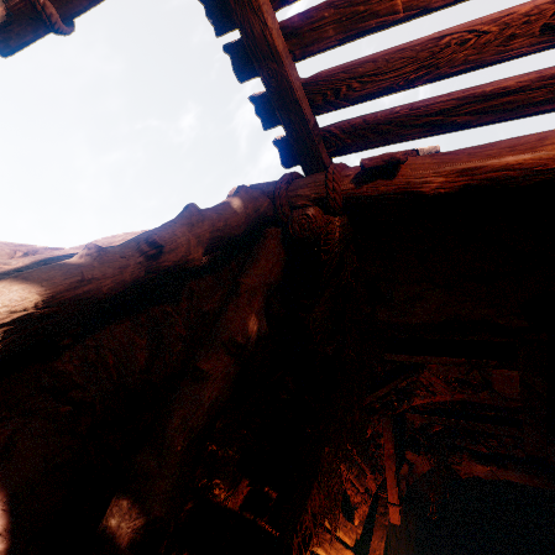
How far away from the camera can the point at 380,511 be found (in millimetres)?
6056

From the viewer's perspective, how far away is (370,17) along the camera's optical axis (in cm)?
288

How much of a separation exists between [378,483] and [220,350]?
14.9 feet

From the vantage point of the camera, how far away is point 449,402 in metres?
6.24

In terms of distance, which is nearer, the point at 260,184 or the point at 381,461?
the point at 260,184

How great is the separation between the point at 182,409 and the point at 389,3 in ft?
10.6

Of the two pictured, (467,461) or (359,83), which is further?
(467,461)

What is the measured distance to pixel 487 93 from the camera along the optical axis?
9.58ft

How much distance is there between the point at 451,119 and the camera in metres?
3.15

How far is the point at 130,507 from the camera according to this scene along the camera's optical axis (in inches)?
97.4

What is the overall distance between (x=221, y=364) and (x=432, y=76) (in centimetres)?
275

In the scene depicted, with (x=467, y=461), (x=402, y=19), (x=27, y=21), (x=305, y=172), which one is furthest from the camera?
(x=467, y=461)

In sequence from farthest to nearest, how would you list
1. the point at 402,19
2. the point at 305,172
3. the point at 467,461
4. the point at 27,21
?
the point at 467,461 → the point at 305,172 → the point at 402,19 → the point at 27,21

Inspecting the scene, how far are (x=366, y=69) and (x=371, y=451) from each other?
548 centimetres

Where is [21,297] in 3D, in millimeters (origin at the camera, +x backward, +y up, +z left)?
(-2042, -98, 1272)

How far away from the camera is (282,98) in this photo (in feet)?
11.4

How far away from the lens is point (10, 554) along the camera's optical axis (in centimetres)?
209

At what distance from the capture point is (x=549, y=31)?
2535 mm

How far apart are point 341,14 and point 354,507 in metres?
6.11

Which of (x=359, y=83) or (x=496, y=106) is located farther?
(x=359, y=83)

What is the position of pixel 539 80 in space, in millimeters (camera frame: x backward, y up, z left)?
(-2737, 1404, -1873)

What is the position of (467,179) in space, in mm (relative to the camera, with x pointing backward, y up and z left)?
(-2921, 739, -1442)

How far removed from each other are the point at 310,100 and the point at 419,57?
968 millimetres
